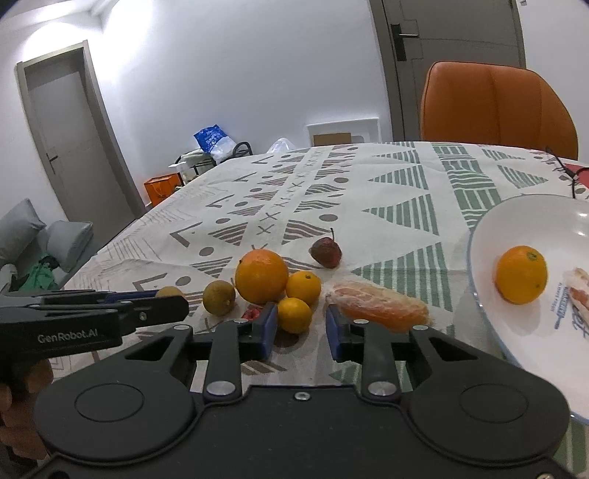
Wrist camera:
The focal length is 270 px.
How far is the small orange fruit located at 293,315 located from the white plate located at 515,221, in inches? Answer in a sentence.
The 3D distance between the small orange fruit located at 293,315 and the white plate located at 515,221 comes to 7.2 in.
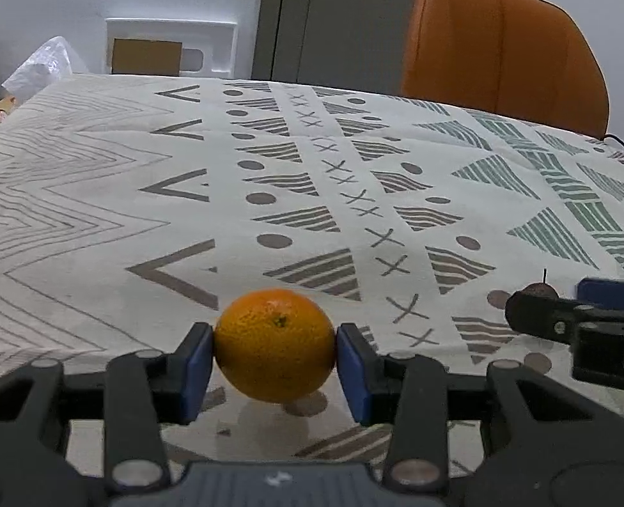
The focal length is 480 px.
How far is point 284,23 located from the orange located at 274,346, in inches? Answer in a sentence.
The 3D distance between point 284,23 and the orange located at 274,346 comes to 62.8 in.
